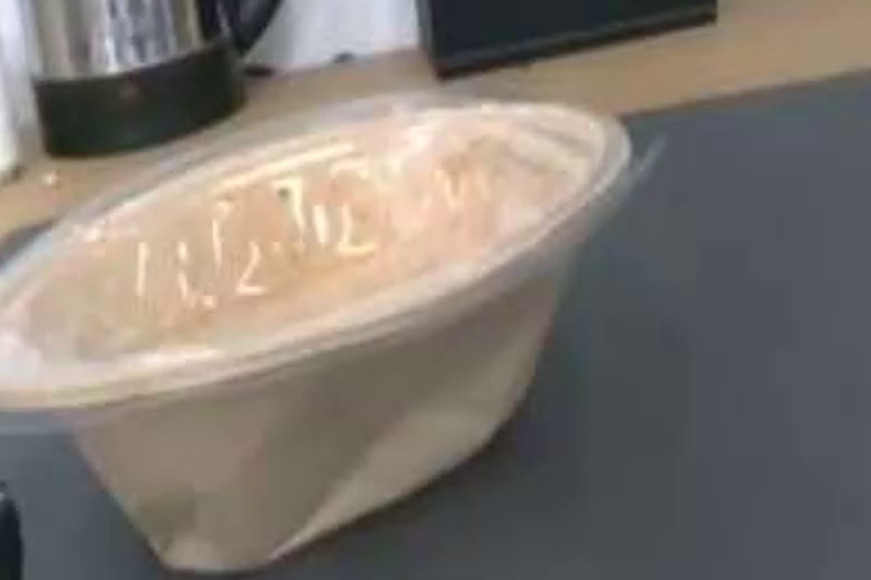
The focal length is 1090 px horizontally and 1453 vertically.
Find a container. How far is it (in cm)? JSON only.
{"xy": [296, 352], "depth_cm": 25.3}
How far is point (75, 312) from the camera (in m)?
0.336
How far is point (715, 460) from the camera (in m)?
0.318
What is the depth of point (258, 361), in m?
0.251
